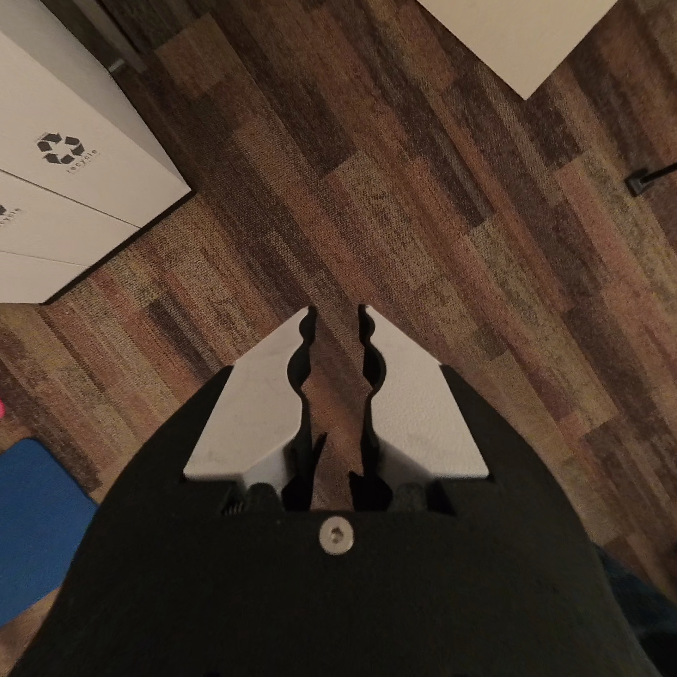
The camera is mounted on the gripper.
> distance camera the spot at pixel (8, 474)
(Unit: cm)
122.5
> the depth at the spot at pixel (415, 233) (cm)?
114.3
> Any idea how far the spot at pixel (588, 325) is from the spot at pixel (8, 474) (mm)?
2543
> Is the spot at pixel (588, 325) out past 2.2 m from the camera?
no
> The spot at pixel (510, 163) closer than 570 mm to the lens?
no
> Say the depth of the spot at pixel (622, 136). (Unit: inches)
43.5
